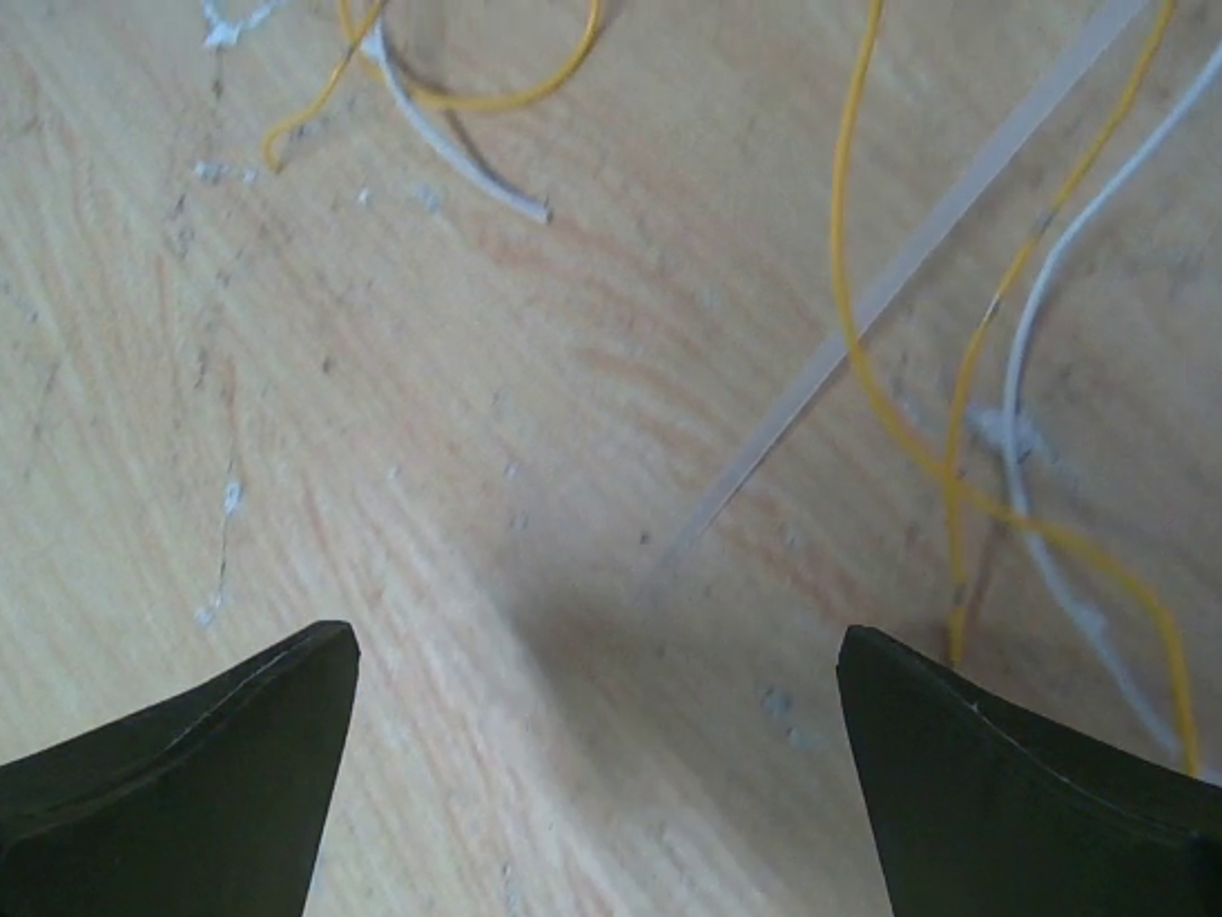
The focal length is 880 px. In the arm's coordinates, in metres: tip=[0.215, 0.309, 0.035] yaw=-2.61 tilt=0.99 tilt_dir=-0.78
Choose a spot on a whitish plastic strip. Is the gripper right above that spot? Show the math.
Whitish plastic strip: at (1091, 39)
Spot straight below the gripper: (641, 639)
Gap right in the image ≈ 0.083 m
Gap up in the image ≈ 0.104 m
Image right, in the arm's axes = (cos(yaw), sin(yaw)) = (cos(-2.61), sin(-2.61)) = (-0.862, -0.507)
Image up, in the arm's axes = (-sin(yaw), cos(yaw)) = (0.507, -0.862)
Move = gap right × image right + gap up × image up = 0.083 × (-0.862, -0.507) + 0.104 × (0.507, -0.862) = (-0.019, -0.132) m
New position = tip + move = (0.215, 0.309) + (-0.019, -0.132) = (0.196, 0.177) m
Distance to move = √((-0.019)² + (-0.132)²) = 0.133 m
Lined up (within 0.02 m)? 0.133 ≥ 0.02, so no
